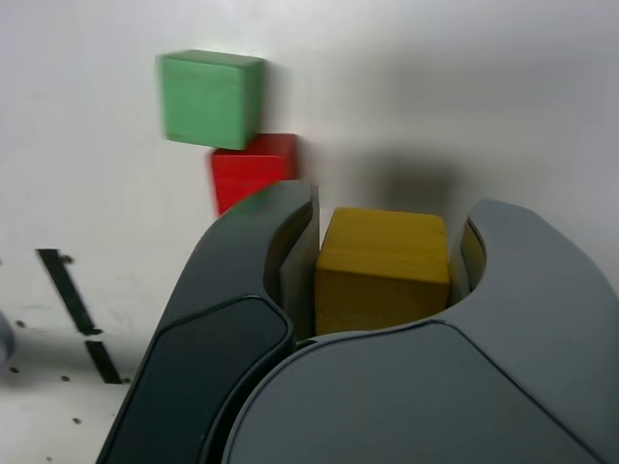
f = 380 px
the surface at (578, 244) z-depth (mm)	233
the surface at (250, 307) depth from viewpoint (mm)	75
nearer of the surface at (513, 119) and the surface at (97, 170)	surface at (513, 119)
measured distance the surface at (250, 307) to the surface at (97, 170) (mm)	223
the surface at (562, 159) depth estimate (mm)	209
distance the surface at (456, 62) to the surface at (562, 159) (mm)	83
